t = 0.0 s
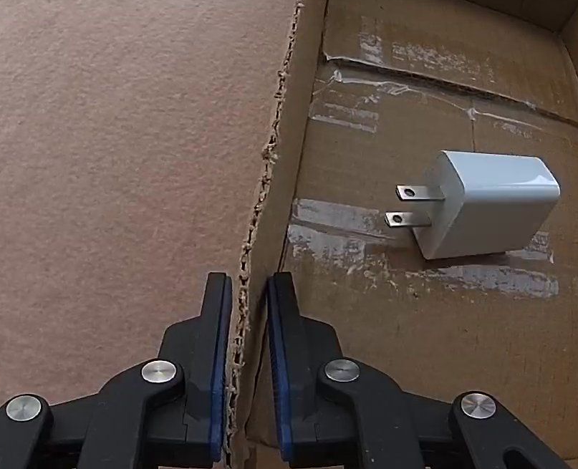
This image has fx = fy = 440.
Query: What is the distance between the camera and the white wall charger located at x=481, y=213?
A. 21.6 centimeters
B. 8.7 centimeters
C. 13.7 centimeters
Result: C. 13.7 centimeters
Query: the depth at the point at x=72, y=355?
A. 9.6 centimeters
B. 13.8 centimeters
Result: B. 13.8 centimeters
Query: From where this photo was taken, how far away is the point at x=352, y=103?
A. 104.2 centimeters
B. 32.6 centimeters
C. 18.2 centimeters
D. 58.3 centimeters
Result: C. 18.2 centimeters
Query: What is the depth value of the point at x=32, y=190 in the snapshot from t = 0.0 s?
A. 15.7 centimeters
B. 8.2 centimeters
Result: A. 15.7 centimeters
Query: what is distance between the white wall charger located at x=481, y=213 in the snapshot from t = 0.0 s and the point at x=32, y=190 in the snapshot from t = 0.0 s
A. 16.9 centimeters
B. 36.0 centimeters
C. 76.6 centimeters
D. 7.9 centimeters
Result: A. 16.9 centimeters
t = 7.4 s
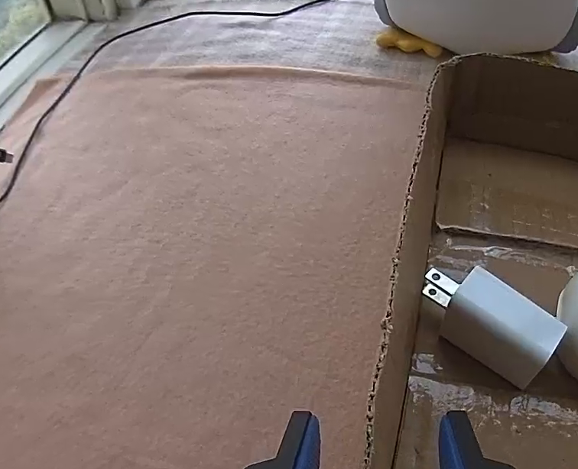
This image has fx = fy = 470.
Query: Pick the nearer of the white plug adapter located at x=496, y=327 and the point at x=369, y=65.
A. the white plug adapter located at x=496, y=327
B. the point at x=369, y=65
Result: A. the white plug adapter located at x=496, y=327
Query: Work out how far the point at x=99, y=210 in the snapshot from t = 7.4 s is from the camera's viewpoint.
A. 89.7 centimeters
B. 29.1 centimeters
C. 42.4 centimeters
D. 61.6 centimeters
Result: B. 29.1 centimeters
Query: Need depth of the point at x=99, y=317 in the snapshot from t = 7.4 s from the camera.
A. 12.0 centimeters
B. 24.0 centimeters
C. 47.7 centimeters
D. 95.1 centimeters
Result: B. 24.0 centimeters
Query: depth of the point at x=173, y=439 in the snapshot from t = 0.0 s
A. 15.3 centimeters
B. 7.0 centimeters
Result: B. 7.0 centimeters
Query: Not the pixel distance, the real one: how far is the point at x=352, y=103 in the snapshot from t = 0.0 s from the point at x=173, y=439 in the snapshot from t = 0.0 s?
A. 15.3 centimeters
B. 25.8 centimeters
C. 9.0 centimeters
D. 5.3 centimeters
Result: A. 15.3 centimeters
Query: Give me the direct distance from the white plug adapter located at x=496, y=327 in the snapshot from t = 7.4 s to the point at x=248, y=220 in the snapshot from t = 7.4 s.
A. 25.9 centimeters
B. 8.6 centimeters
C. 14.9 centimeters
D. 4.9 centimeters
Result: C. 14.9 centimeters
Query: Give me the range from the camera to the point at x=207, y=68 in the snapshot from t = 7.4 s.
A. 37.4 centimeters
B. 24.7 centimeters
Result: A. 37.4 centimeters
